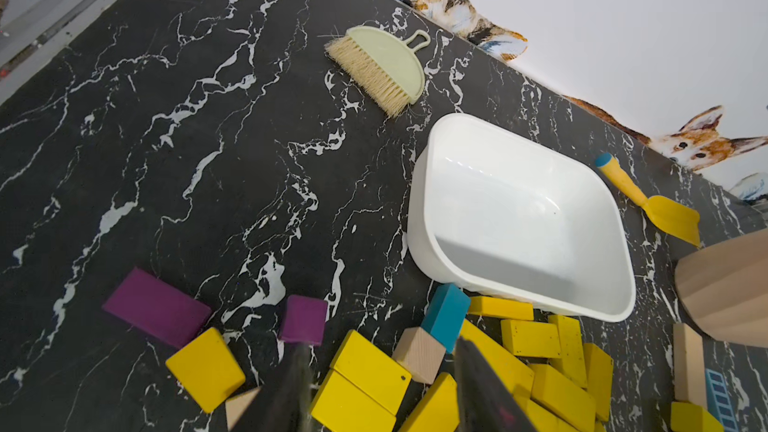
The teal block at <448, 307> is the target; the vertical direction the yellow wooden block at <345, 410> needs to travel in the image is up.
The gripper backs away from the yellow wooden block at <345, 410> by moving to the right.
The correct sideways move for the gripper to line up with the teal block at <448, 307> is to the right.
